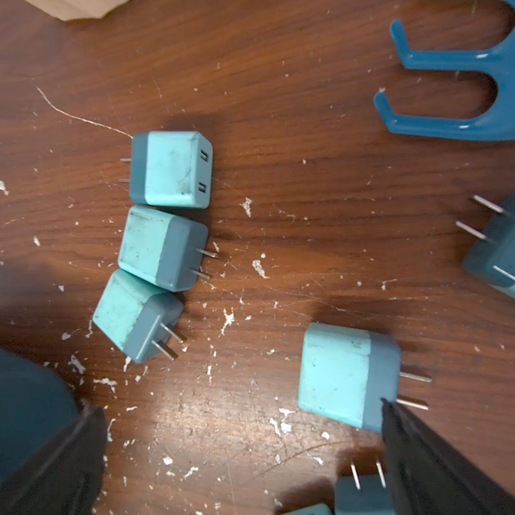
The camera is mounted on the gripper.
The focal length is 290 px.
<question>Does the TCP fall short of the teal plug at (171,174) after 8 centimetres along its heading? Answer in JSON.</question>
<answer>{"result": true}</answer>
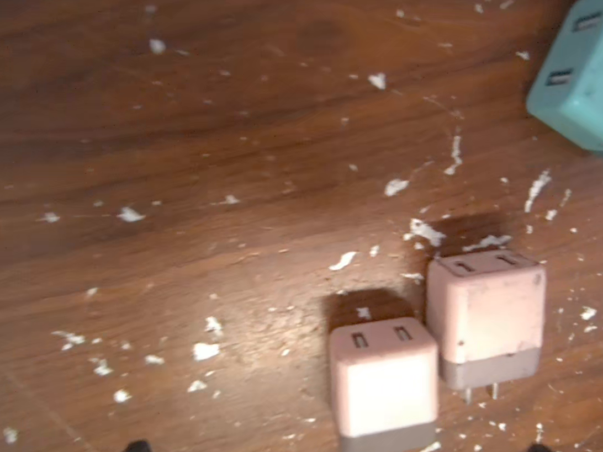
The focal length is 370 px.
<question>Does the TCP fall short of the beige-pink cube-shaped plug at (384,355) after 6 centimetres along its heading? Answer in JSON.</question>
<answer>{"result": false}</answer>
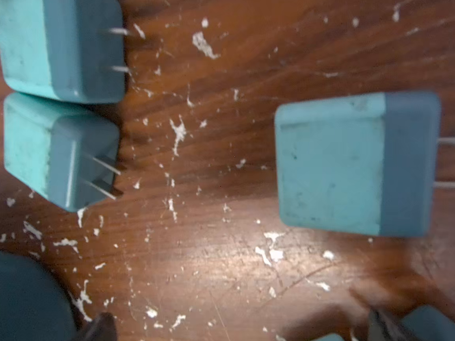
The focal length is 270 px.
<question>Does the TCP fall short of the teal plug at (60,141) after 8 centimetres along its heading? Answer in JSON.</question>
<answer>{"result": false}</answer>
